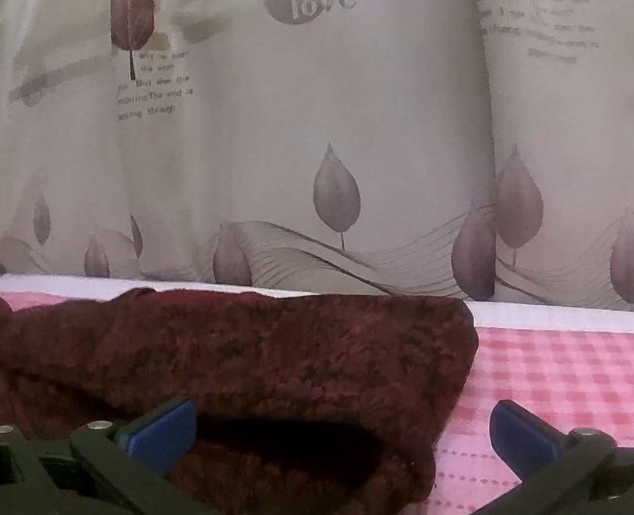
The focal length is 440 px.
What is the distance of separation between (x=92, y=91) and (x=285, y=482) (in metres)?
0.581

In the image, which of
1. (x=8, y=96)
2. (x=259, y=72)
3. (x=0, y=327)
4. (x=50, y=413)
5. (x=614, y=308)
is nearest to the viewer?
(x=50, y=413)

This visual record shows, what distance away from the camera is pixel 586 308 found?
1.303 feet

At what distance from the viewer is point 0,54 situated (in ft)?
1.859

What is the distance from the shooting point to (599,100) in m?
0.340

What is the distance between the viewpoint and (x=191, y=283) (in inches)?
21.79

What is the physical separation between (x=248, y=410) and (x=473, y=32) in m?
0.391

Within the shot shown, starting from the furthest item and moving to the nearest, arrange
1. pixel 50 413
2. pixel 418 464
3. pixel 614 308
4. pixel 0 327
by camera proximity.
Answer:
pixel 614 308
pixel 0 327
pixel 50 413
pixel 418 464

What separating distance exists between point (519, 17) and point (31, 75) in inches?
27.23

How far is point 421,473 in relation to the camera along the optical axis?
16.9cm

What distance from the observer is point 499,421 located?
0.109 metres

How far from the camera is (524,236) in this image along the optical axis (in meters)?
0.389

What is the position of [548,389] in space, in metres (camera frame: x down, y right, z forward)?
(0.088, 0.157, 0.266)

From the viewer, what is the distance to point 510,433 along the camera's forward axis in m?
0.101

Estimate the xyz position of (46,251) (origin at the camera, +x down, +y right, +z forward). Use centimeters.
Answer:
(-1.8, -46.1, 66.3)

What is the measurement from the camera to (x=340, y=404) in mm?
177

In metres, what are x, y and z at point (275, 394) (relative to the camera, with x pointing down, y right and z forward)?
(0.059, -0.018, 0.188)

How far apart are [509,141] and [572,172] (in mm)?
69

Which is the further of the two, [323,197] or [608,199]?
[323,197]

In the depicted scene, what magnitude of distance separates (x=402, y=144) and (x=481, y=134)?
81mm

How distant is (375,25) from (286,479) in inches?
16.36

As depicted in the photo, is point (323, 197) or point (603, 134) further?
point (323, 197)

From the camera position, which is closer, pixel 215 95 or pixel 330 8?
pixel 330 8
